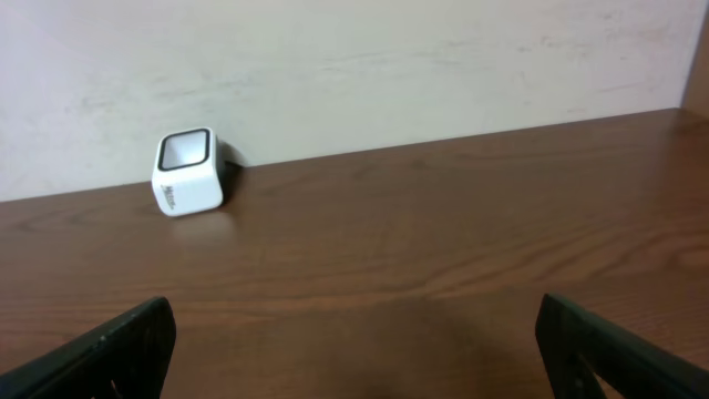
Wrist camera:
[INFO] the scanner at column 189, row 172 range from camera (inches): 19
[INFO] pixel column 300, row 218 range from camera (inches): 17
[INFO] pixel column 71, row 354 range from camera (inches): 3
[INFO] pixel column 576, row 206 range from camera (inches): 15
[INFO] pixel column 523, row 357 range from camera (inches): 10
[INFO] pixel column 207, row 306 range from camera (inches): 13
[INFO] Euclidean distance pixel column 429, row 160 to pixel column 71, row 354 (inches): 20
[INFO] pixel column 429, row 160 depth value (inches): 21
